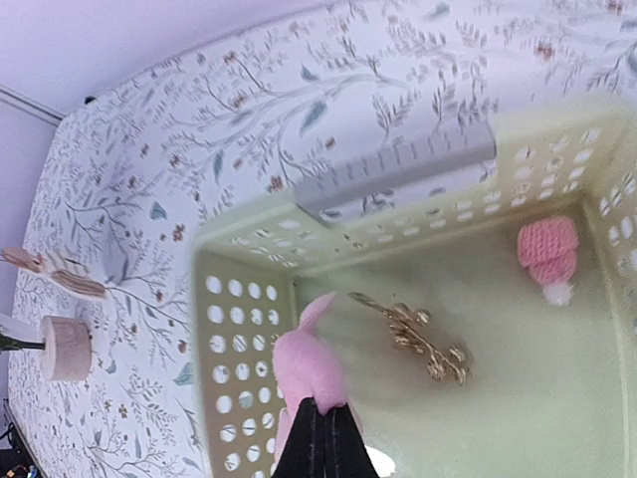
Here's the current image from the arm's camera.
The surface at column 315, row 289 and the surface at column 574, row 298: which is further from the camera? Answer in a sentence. Comparing the surface at column 574, row 298 and the surface at column 315, row 289, the more distant object is the surface at column 315, row 289.
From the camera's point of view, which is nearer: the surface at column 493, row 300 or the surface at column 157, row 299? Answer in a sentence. Of the surface at column 493, row 300 and the surface at column 157, row 299, the shallower in depth is the surface at column 493, row 300.
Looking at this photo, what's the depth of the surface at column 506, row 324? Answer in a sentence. The surface at column 506, row 324 has a depth from the camera of 15.4 centimetres.
